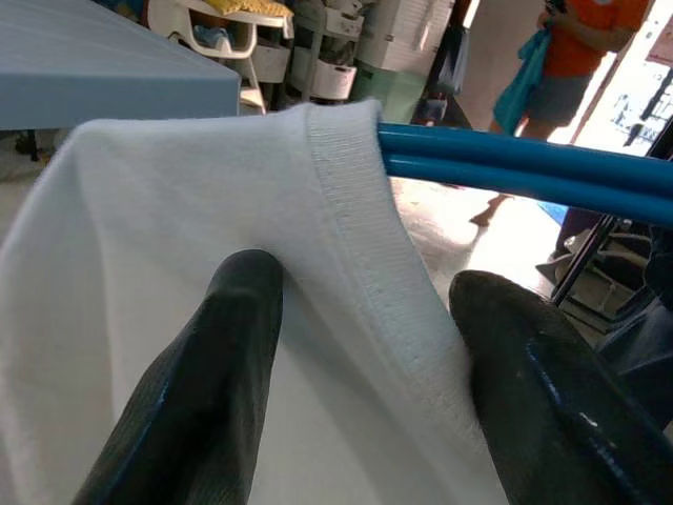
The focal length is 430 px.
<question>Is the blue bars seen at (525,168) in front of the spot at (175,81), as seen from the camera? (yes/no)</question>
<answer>Yes.</answer>
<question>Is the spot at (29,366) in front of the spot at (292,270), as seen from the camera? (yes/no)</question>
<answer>No.</answer>
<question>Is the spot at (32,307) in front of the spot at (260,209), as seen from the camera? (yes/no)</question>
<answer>No.</answer>
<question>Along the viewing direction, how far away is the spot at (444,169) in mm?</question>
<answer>78 mm.</answer>
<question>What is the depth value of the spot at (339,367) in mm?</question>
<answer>95 mm.</answer>
